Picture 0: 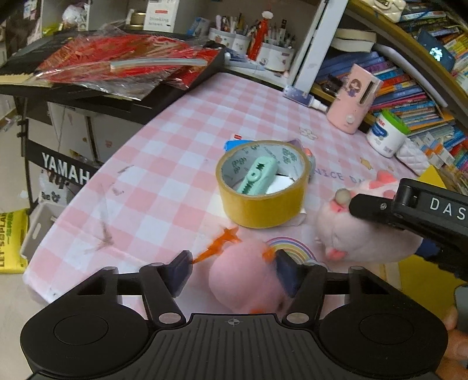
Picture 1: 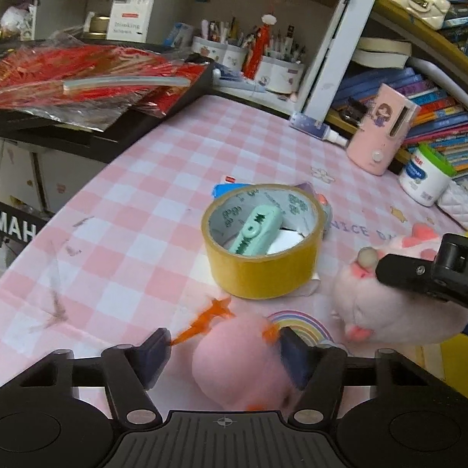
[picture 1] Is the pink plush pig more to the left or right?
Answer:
right
